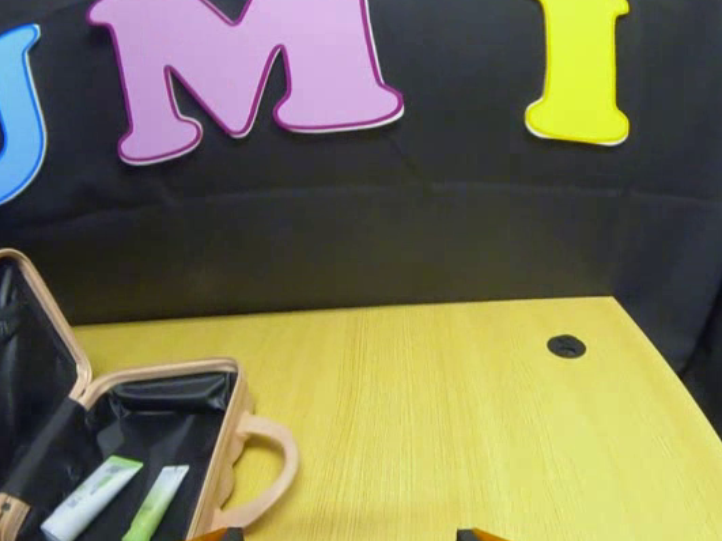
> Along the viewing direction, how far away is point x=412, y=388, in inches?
20.1 in.
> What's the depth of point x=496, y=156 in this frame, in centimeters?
54.1 cm.
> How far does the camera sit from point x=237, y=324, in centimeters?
69.2 cm.
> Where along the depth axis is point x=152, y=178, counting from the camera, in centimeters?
52.7 cm.
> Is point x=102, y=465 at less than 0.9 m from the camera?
Yes.
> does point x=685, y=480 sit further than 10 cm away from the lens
Yes.
